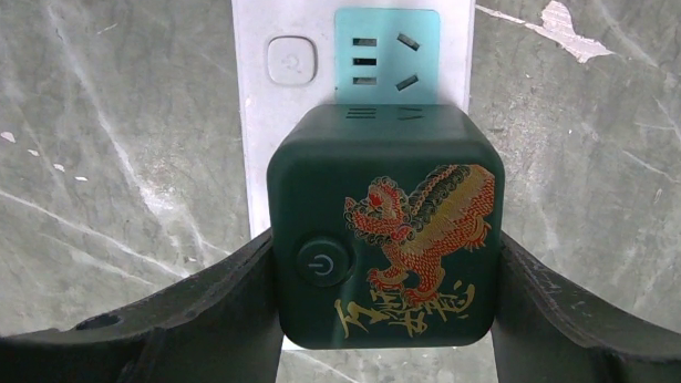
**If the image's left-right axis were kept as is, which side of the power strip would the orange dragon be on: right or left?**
right

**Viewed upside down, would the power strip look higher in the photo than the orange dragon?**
no

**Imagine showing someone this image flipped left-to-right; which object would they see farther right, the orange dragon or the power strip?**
the power strip

